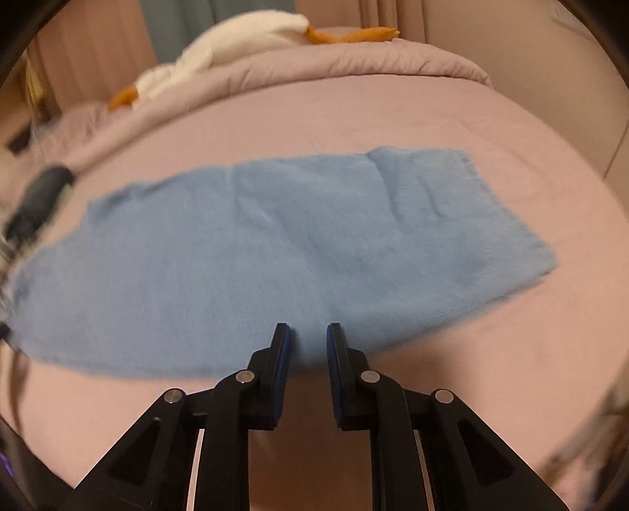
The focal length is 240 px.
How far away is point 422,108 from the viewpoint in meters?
0.25

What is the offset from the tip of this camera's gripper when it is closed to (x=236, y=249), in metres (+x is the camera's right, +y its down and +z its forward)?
(-0.052, -0.050, 0.025)

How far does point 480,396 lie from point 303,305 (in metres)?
0.10

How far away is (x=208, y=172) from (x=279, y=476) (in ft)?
0.82

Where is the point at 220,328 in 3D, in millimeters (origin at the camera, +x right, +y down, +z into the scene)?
(-51, 32, 125)

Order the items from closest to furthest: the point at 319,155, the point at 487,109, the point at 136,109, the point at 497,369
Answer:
the point at 497,369, the point at 319,155, the point at 487,109, the point at 136,109

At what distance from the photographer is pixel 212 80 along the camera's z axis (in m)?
0.37

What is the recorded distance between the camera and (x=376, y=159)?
0.19 metres

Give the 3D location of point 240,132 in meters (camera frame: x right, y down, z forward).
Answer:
(-0.096, -0.180, 0.271)

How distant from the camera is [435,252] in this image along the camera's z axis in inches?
5.20

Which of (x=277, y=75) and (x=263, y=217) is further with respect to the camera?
(x=277, y=75)

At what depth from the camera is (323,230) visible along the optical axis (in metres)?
0.15

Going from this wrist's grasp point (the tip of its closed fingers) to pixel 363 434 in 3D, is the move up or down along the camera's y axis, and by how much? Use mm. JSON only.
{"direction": "down", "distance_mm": 37}

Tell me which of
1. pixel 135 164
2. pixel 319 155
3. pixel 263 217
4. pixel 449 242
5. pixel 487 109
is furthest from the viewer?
pixel 135 164

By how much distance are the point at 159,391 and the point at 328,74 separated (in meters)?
0.57

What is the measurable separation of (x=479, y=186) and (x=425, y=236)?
0.09 m

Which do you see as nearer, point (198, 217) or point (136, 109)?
point (198, 217)

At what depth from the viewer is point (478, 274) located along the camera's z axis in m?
0.12

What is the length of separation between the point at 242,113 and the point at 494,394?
44.2 centimetres

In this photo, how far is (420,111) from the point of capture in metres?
0.25

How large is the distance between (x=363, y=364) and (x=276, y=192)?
0.472 feet

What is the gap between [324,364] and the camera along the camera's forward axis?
110 mm

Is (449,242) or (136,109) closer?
(449,242)

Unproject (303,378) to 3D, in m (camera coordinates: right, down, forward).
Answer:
(-0.005, 0.051, 0.108)

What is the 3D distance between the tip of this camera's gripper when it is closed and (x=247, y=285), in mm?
49

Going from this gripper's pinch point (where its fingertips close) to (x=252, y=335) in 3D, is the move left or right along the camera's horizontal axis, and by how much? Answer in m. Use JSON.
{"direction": "left", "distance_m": 0.033}

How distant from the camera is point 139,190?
0.22 m
